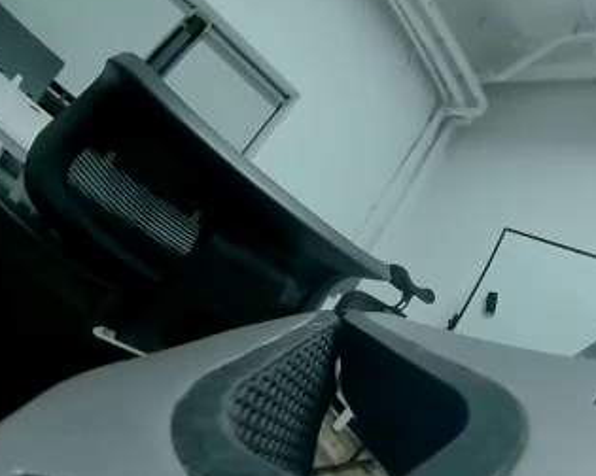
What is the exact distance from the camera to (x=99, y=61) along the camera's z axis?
4.044 feet

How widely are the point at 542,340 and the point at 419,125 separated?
1834 mm

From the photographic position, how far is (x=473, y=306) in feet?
4.47

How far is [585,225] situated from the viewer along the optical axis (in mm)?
1265

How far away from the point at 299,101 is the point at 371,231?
113.7cm

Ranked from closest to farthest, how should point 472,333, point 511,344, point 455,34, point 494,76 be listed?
point 511,344
point 472,333
point 494,76
point 455,34

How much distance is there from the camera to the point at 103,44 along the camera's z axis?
1202mm

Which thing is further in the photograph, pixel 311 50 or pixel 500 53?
pixel 500 53

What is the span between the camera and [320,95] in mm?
1699

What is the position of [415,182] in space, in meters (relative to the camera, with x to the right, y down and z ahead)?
(0.983, -0.447, 2.248)

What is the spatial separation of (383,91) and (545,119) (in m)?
1.39

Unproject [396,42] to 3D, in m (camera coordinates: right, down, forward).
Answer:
(0.747, -1.502, 1.794)

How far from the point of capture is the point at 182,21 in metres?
1.32

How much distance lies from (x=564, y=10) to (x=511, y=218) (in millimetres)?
1703

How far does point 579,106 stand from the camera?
1461 mm

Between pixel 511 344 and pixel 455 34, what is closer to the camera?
pixel 511 344

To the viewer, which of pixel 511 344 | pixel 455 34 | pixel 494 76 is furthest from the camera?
pixel 455 34

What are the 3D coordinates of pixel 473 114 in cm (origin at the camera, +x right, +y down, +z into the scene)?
(143.4, -96.8, 191.7)

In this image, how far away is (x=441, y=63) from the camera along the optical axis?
5.663 feet

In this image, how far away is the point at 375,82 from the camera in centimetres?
183.7

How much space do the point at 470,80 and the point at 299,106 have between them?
1.35 m

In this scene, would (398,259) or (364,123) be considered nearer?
(364,123)

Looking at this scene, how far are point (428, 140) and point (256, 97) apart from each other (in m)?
1.50
